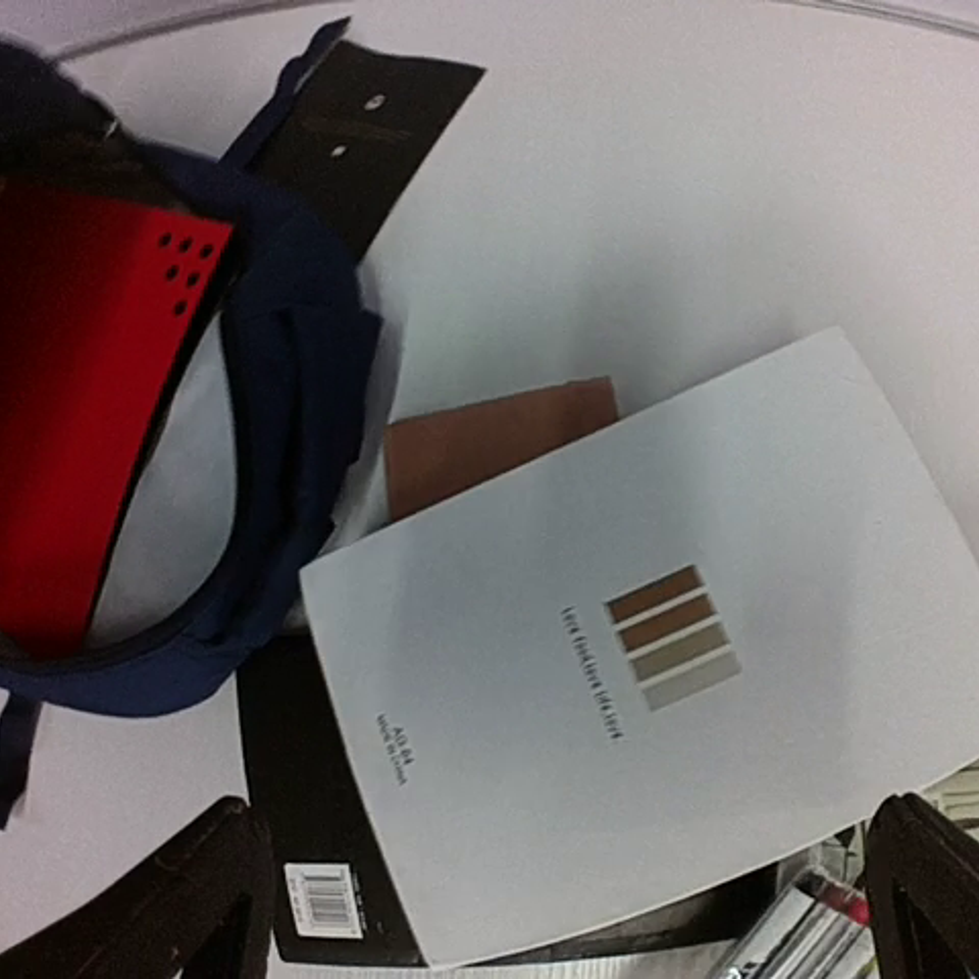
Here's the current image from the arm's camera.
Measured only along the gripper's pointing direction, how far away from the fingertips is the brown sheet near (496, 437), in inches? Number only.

8.7

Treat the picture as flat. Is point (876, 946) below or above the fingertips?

below

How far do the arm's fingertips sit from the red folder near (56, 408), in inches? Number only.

13.6

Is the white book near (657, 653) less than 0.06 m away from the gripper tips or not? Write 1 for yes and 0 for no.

0

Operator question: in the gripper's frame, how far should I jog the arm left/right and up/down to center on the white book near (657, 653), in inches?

right by 0.9, down by 2.2

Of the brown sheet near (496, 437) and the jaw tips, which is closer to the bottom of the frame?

the jaw tips

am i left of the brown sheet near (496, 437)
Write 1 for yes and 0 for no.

0

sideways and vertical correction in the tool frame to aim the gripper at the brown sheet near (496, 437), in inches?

left by 1.5, down by 1.1

